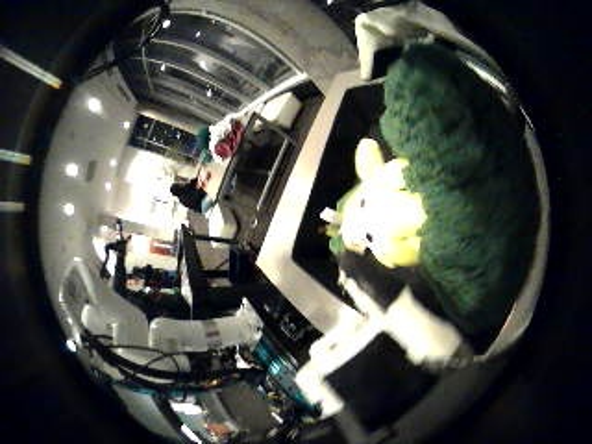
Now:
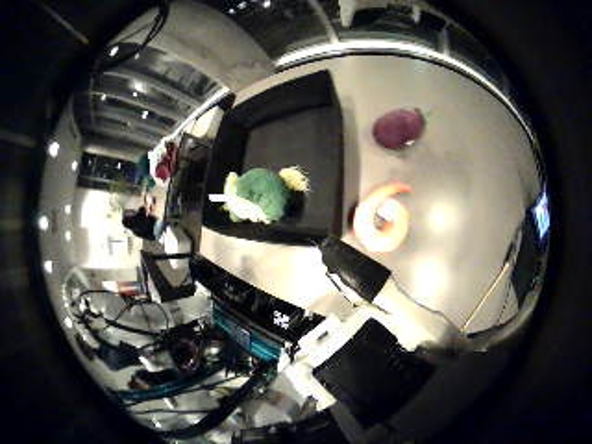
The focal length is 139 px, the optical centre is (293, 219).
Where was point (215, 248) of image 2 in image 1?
[281, 269]
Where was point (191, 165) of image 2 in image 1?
[252, 149]
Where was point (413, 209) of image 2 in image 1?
out of view
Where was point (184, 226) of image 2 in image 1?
[233, 207]
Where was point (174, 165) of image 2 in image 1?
[238, 145]
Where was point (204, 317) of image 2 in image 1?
[243, 342]
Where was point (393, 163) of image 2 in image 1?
out of view
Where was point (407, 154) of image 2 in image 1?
out of view
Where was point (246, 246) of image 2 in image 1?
hidden
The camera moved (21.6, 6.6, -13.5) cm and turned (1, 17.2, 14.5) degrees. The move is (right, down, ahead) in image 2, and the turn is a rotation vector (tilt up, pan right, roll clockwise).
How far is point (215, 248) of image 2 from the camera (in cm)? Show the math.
In image 1: (281, 269)
Lens distortion: too large to triangulate
Depth by eye ~ 55.2 cm
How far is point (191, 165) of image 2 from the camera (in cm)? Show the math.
In image 1: (252, 149)
Lens distortion: too large to triangulate
Depth by eye ~ 219.7 cm
